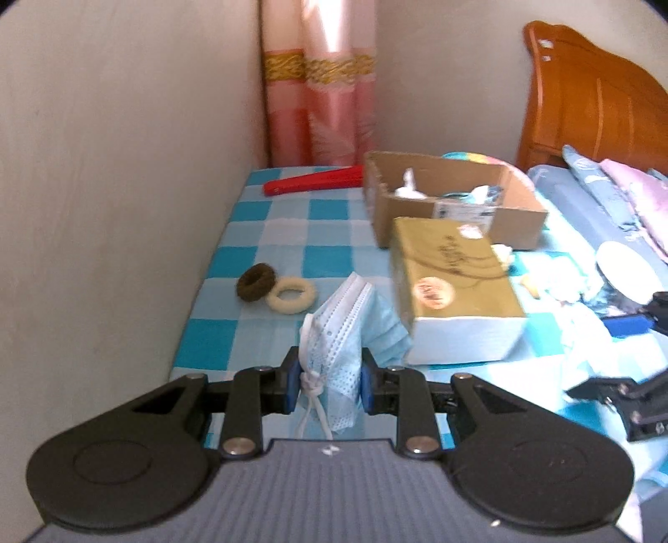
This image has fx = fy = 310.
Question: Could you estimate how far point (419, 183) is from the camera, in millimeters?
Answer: Close to 431 millimeters.

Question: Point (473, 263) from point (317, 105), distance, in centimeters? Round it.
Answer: About 45 centimeters, straight-line.

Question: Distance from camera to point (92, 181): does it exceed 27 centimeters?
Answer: no

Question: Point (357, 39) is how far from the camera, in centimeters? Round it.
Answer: Looks like 49 centimeters.

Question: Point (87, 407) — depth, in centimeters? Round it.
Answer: Close to 13 centimeters.

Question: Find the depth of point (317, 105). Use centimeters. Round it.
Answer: About 53 centimeters from the camera.

